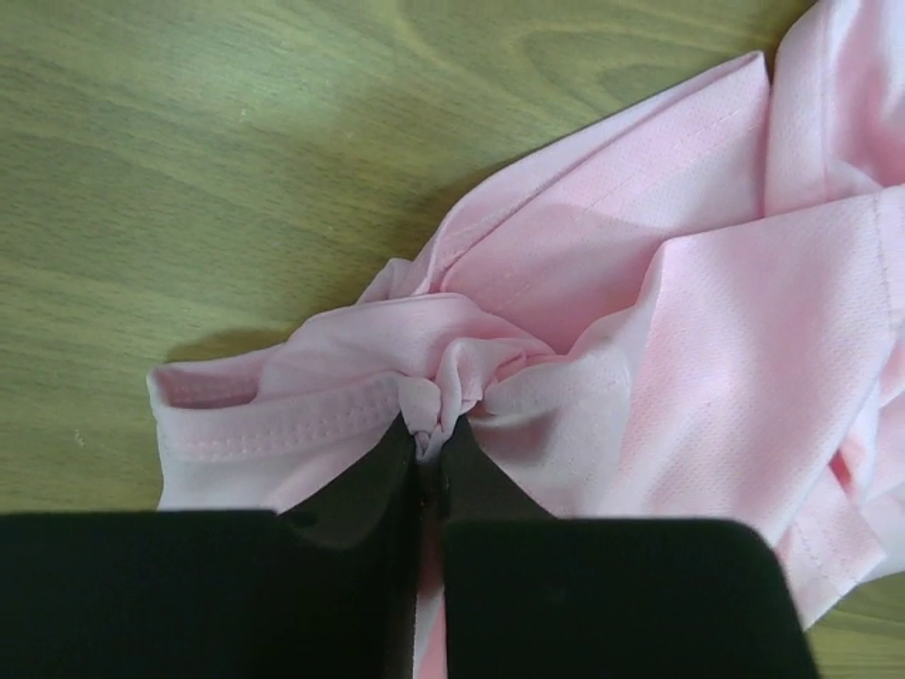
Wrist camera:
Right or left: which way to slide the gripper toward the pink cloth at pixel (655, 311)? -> right
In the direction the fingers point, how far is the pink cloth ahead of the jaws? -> 3.0 cm
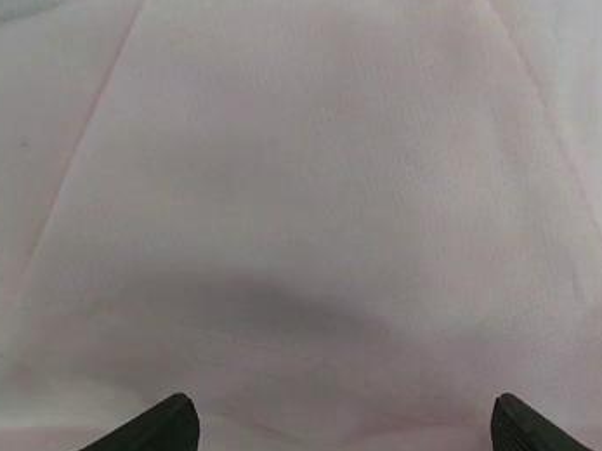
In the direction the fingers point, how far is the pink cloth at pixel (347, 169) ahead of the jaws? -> 5.1 cm
